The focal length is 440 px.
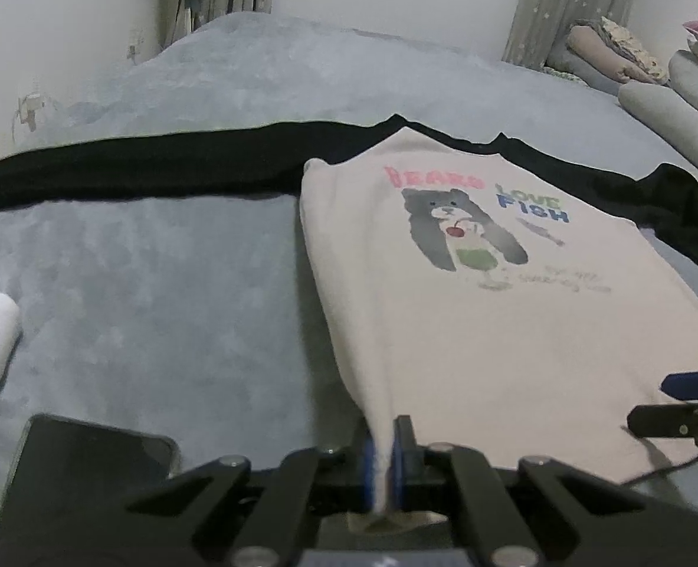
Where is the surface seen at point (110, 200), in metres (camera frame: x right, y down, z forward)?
(-0.199, -0.073, 0.325)

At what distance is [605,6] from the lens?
6.687 feet

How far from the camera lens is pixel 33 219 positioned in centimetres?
29.2

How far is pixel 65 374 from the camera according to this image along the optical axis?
0.636ft

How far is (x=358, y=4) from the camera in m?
2.219

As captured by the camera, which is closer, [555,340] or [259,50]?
[555,340]

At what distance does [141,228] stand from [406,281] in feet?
0.647

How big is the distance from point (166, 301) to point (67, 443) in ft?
0.355

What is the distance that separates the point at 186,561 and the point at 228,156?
0.388m

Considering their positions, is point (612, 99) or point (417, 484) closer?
point (417, 484)

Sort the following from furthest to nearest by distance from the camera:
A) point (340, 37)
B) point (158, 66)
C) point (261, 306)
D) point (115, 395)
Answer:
1. point (340, 37)
2. point (158, 66)
3. point (261, 306)
4. point (115, 395)

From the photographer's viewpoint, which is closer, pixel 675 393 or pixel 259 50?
pixel 675 393

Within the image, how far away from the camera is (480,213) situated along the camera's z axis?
385 millimetres

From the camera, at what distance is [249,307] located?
25.5cm

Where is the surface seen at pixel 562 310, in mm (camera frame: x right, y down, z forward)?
(153, 17, 290)

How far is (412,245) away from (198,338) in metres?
0.171

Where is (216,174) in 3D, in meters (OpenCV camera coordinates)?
(-0.115, -0.096, 0.364)

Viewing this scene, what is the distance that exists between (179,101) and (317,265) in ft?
1.425

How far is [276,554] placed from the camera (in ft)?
0.192

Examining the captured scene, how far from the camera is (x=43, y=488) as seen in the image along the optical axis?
5.51 inches

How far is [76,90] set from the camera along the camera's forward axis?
54.03 inches

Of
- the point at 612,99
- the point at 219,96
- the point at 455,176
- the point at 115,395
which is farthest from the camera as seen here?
the point at 612,99

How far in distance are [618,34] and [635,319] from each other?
240.4 cm
